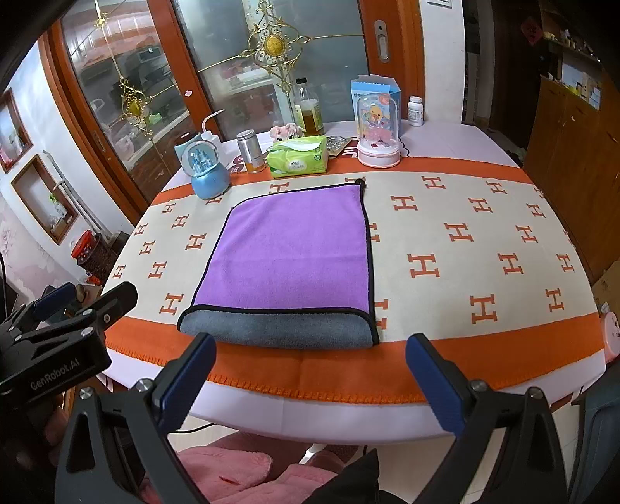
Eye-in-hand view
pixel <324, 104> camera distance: 72.7 cm
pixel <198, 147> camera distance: 48.0 cm
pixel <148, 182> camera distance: 108.1 cm
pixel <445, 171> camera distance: 47.2 cm
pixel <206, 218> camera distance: 51.6 cm
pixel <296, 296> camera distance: 34.7 cm
